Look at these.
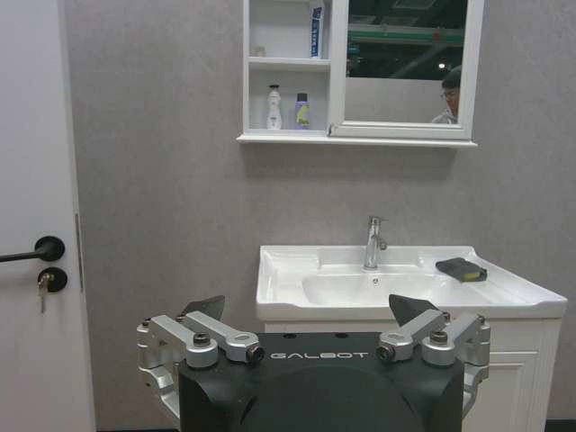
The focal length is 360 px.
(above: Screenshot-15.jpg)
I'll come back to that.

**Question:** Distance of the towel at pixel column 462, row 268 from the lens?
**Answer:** about 1106 millimetres

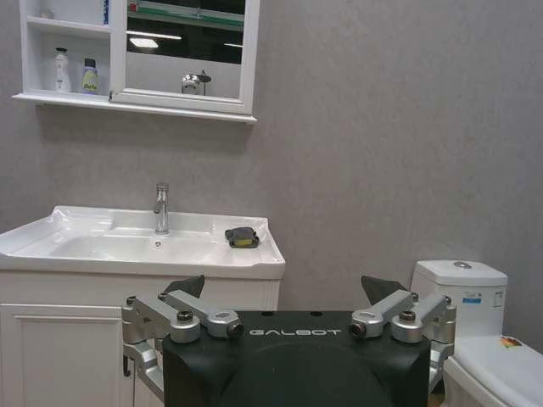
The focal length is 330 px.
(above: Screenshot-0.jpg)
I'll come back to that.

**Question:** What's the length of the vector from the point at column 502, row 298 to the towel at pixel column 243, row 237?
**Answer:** about 994 millimetres

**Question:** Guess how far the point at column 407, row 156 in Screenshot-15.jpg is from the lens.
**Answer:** about 1187 millimetres

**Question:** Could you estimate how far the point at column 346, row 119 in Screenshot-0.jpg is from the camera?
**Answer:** about 1218 millimetres

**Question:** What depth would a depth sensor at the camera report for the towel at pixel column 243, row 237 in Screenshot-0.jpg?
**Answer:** about 1088 millimetres

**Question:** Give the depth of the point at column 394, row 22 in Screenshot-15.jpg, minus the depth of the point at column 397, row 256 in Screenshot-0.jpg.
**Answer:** -256 millimetres

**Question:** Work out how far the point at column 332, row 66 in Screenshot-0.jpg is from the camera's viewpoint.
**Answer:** about 1180 millimetres

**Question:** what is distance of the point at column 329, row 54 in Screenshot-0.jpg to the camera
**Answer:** about 1172 millimetres

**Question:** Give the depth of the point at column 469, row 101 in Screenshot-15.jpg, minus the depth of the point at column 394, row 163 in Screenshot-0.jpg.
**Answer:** -178 millimetres

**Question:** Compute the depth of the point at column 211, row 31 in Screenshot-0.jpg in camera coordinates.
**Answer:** about 1086 millimetres

